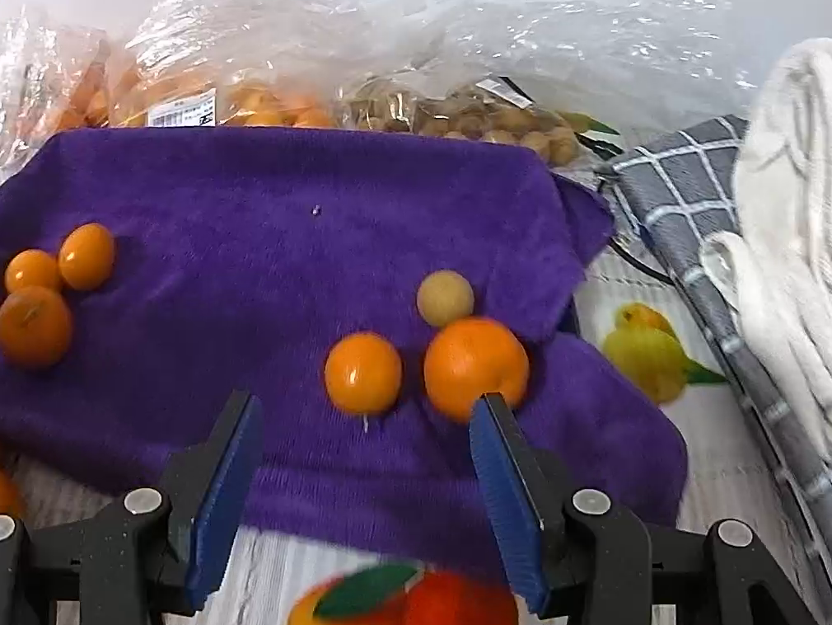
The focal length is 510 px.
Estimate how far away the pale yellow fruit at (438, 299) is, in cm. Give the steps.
Physical span ≈ 2.5 cm
Edge pixels: (418, 308), (470, 286)
Apparent span = √((470 - 418)² + (308 - 286)²) = 56 px
Distance = focal length · physical span / apparent span = 510 · 2.5 / 56 = 22.8 cm
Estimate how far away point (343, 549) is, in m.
0.170
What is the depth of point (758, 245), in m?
0.209
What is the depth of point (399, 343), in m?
0.229
